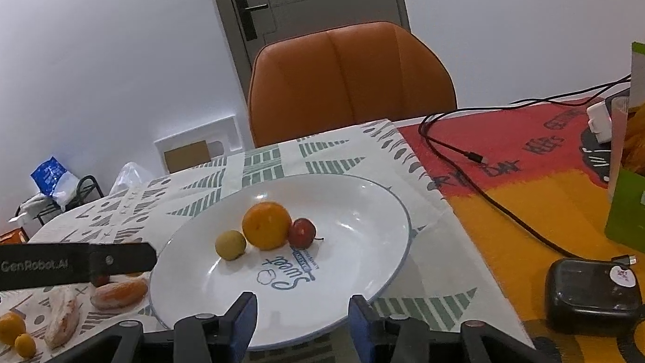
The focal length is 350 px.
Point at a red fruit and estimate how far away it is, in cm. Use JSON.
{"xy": [302, 232], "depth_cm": 29.0}
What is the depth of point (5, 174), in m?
1.71
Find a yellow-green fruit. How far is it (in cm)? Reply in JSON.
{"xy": [229, 245], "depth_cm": 30.3}
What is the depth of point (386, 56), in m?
0.74
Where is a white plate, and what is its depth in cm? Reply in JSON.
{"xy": [305, 289], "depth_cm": 25.7}
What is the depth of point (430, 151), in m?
0.42
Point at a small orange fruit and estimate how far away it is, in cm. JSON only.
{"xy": [266, 223], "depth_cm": 29.9}
